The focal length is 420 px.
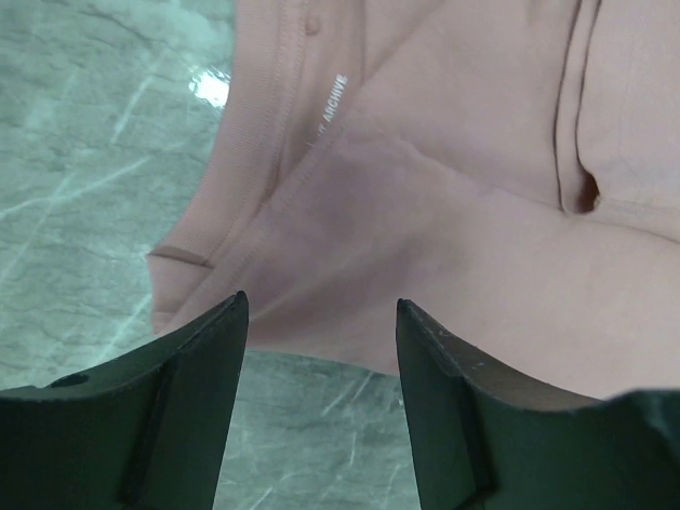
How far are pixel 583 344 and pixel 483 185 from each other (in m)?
0.10

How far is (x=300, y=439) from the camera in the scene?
209mm

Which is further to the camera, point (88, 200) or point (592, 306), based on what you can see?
point (592, 306)

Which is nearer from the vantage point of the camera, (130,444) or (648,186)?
(130,444)

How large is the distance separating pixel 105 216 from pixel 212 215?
44mm

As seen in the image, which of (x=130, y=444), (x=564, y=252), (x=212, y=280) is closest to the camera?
(x=130, y=444)

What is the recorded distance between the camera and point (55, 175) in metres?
0.17

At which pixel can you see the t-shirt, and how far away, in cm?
(458, 244), 18.2 cm

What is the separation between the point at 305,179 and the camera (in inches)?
6.51

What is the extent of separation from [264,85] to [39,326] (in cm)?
14.1

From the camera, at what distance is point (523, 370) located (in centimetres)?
20.7

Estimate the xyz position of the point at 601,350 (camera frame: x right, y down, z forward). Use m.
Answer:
(0.130, 0.048, 0.209)

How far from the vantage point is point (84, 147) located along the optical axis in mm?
166

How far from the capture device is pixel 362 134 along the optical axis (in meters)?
0.17

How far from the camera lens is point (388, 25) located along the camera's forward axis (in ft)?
0.54

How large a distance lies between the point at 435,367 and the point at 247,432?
146 millimetres

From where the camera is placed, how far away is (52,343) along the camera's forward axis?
0.602 feet

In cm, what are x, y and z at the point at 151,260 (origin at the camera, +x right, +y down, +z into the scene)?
(-8.0, 0.3, 17.8)
